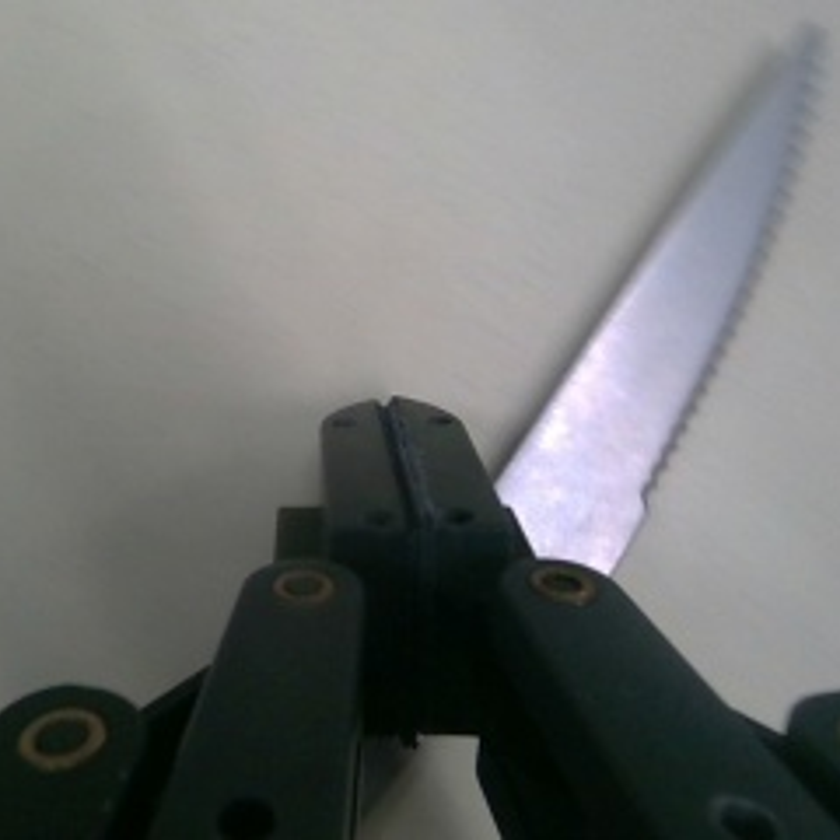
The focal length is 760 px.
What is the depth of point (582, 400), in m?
0.11
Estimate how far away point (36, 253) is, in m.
0.12
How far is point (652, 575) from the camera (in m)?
0.11
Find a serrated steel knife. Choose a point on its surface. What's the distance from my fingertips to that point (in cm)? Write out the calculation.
Where the fingertips would meet: at (373, 463), depth: about 11.2 cm
Serrated steel knife: at (656, 330), depth: about 11.2 cm
Ahead = object depth - fingertip depth = 11.2 - 11.2 = 0.0 cm
Right of the fingertips: about 4.2 cm
Down from the fingertips: about -2.0 cm
Straight-line distance = sqrt(ahead^2 + right^2 + down^2) = sqrt(0.0^2 + 4.2^2 + (-2.0)^2) = 4.7 cm
